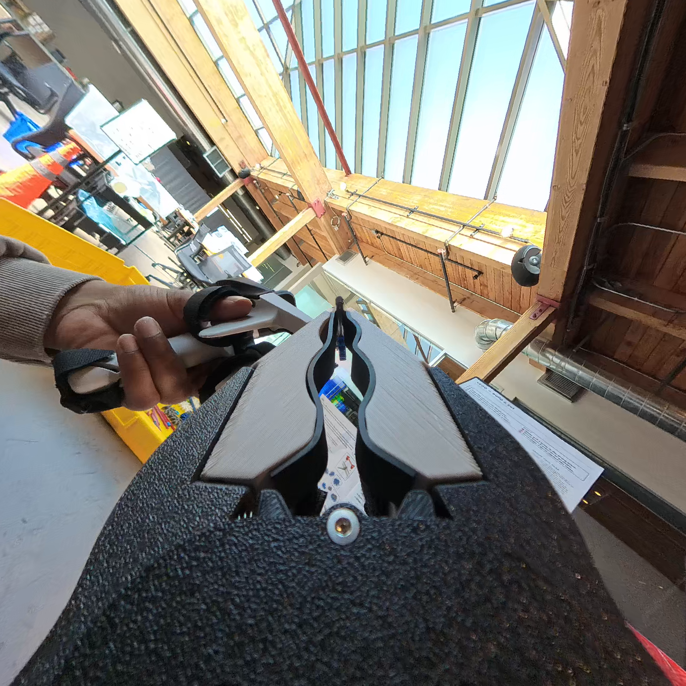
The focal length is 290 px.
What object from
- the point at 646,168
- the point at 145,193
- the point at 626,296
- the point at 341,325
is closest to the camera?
the point at 341,325

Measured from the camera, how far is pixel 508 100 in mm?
3491

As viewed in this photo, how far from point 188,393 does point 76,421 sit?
0.286 meters

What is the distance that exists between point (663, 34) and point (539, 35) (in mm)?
2428

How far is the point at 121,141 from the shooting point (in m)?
1.734

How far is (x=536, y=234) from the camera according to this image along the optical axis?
3245mm

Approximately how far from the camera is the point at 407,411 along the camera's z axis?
0.265ft

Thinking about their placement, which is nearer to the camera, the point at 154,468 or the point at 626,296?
the point at 154,468

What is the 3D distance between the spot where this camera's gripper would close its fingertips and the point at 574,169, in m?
2.427

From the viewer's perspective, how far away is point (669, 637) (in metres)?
2.489

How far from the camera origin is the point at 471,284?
4.621 meters

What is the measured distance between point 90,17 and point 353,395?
7.578m

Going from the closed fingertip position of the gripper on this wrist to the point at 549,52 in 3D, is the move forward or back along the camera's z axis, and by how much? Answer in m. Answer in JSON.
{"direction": "forward", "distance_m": 2.887}

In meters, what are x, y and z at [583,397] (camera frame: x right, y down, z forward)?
(2.845, 0.639, 3.397)

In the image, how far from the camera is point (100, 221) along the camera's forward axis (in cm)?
211.0

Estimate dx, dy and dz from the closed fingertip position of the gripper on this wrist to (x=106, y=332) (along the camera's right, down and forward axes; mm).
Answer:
(-176, 7, 61)

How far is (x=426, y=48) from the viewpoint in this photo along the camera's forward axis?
161.15 inches

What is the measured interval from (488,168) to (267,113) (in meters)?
3.493

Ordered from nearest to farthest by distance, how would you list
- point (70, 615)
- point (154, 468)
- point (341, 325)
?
point (70, 615), point (154, 468), point (341, 325)

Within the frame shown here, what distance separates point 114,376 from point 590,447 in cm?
421.6

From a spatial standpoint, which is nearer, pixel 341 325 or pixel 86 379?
pixel 341 325

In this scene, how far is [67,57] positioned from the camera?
15.610 feet

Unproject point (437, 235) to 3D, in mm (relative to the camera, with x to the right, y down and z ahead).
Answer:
(1299, -1476, 3970)

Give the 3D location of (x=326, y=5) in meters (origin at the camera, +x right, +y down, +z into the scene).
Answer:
(-0.276, -5.727, 4.890)

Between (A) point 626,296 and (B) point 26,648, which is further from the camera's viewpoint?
(A) point 626,296

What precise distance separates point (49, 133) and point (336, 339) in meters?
3.348

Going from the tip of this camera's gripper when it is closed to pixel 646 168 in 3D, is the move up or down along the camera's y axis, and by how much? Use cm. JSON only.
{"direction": "up", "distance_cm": 105.2}
